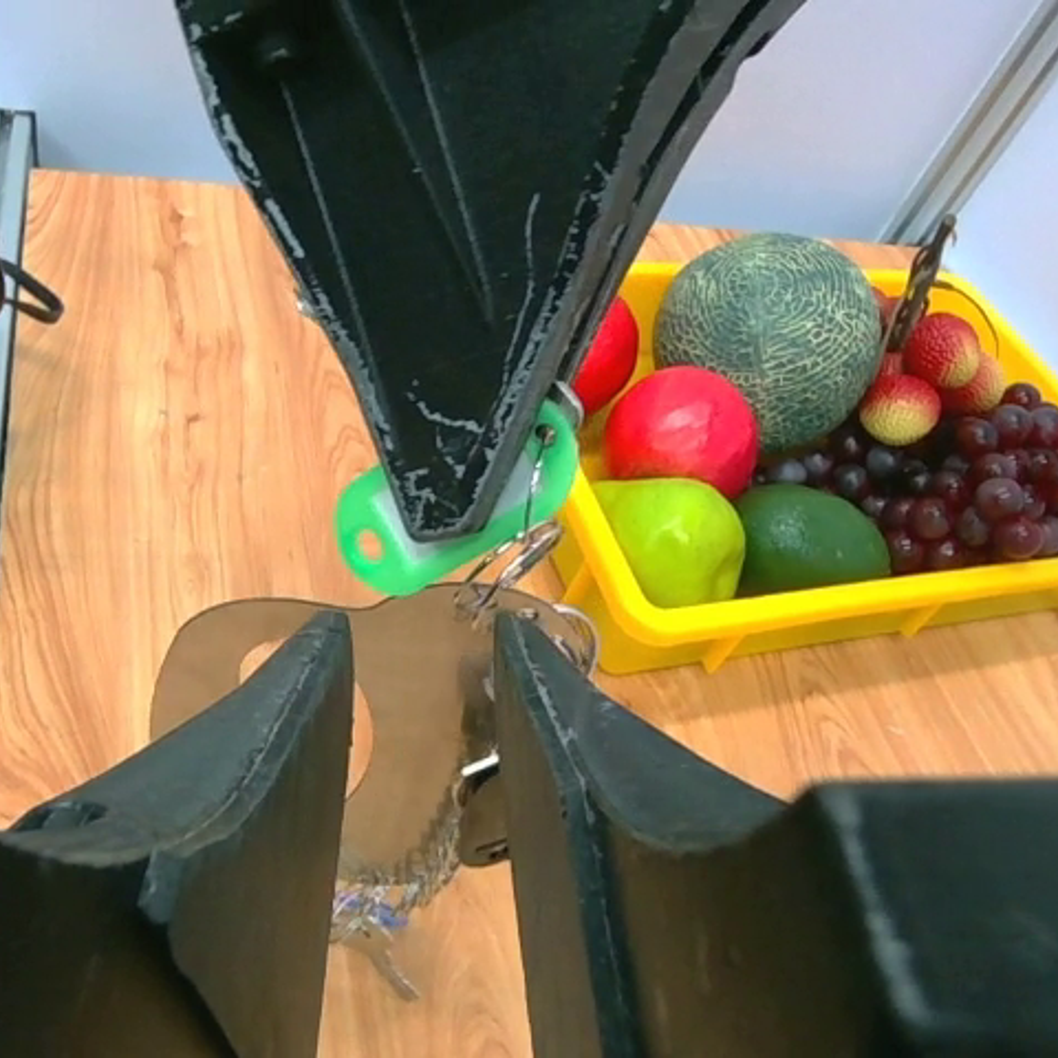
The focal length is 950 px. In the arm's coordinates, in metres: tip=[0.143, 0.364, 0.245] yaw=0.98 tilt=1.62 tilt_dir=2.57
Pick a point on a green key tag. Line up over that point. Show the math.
Green key tag: pixel (400, 567)
Spot straight below the gripper: (253, 1026)
Offset right in the picture ≈ 0.000 m
Offset up in the picture ≈ 0.013 m
Picture right, in the arm's axes = (cos(yaw), sin(yaw)) = (cos(0.98), sin(0.98)) = (0.557, 0.830)
Picture up, in the arm's axes = (-sin(yaw), cos(yaw)) = (-0.830, 0.557)
Move = offset right · picture right + offset up · picture up = 0.000 · (0.557, 0.830) + 0.013 · (-0.830, 0.557) = (-0.011, 0.007) m
Goal = tip + move = (0.143, 0.364) + (-0.011, 0.007) = (0.132, 0.371) m
Distance to move = √((-0.011)² + 0.007²) = 0.013 m
Lined up already (within 0.02 m)? 0.013 < 0.02, so yes
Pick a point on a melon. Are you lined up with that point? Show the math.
Melon: pixel (770, 303)
Spot straight below the gripper: (253, 1026)
Offset right in the picture ≈ 0.204 m
Offset up in the picture ≈ 0.316 m
Picture right, in the arm's axes = (cos(yaw), sin(yaw)) = (cos(0.98), sin(0.98)) = (0.557, 0.830)
Picture up, in the arm's axes = (-sin(yaw), cos(yaw)) = (-0.830, 0.557)
Move = offset right · picture right + offset up · picture up = 0.204 · (0.557, 0.830) + 0.316 · (-0.830, 0.557) = (-0.149, 0.345) m
Goal = tip + move = (0.143, 0.364) + (-0.149, 0.345) = (-0.006, 0.709) m
Distance to move = √((-0.149)² + 0.345²) = 0.376 m
Lined up (within 0.02 m)? 0.376 ≥ 0.02, so no
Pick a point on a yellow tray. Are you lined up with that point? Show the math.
Yellow tray: pixel (653, 638)
Spot straight below the gripper: (253, 1026)
Offset right in the picture ≈ 0.137 m
Offset up in the picture ≈ 0.140 m
Picture right, in the arm's axes = (cos(yaw), sin(yaw)) = (cos(0.98), sin(0.98)) = (0.557, 0.830)
Picture up, in the arm's axes = (-sin(yaw), cos(yaw)) = (-0.830, 0.557)
Move = offset right · picture right + offset up · picture up = 0.137 · (0.557, 0.830) + 0.140 · (-0.830, 0.557) = (-0.040, 0.192) m
Goal = tip + move = (0.143, 0.364) + (-0.040, 0.192) = (0.103, 0.556) m
Distance to move = √((-0.040)² + 0.192²) = 0.196 m
Lined up (within 0.02 m)? 0.196 ≥ 0.02, so no
